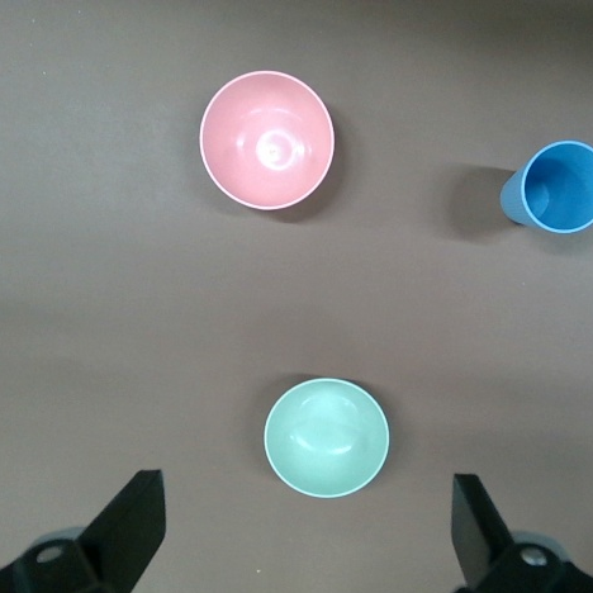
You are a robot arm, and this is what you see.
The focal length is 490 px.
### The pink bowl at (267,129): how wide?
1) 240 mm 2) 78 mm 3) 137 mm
3

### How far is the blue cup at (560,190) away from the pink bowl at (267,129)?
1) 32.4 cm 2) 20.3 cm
1

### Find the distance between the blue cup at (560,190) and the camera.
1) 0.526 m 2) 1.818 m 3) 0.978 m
1

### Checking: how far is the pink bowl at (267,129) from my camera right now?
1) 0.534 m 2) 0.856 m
1

